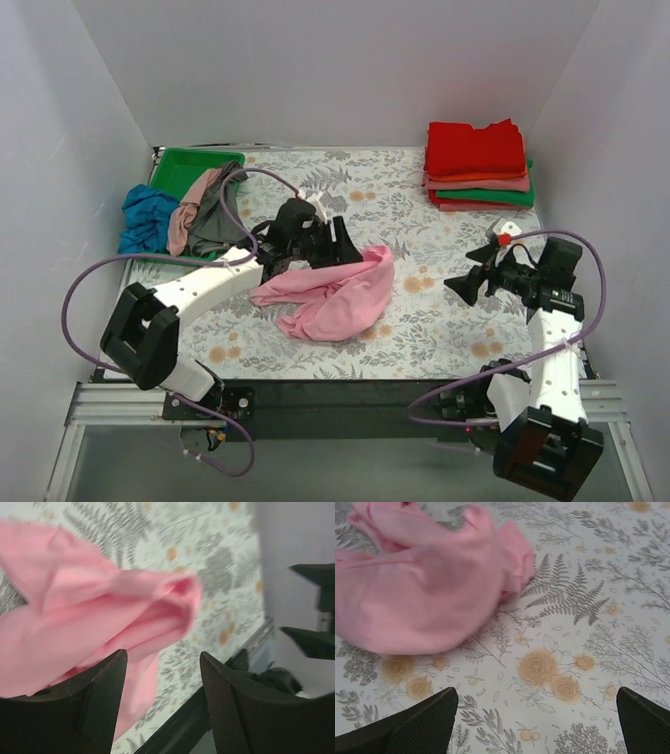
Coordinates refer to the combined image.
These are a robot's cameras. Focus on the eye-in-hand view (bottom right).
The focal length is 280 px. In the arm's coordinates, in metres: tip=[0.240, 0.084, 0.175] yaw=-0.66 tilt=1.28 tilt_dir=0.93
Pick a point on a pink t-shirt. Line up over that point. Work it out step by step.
Pink t-shirt: pixel (425, 582)
Where the gripper would land: (546, 736)
Offset right in the picture: about -0.116 m
Offset up in the picture: about 0.137 m
Picture right, in the arm's axes = (cos(yaw), sin(yaw)) = (cos(-0.66), sin(-0.66)) = (0.790, -0.613)
Picture up, in the arm's axes = (-sin(yaw), cos(yaw)) = (0.613, 0.790)
Move = offset right * picture right + offset up * picture up = -0.116 * (0.790, -0.613) + 0.137 * (0.613, 0.790) = (-0.008, 0.179) m
New position = tip + move = (0.240, 0.084) + (-0.008, 0.179) = (0.232, 0.263) m
Length of the move = sqrt((-0.008)^2 + 0.179^2) = 0.179 m
Lined up before moving (within 0.02 m)? 0.179 >= 0.02, so no
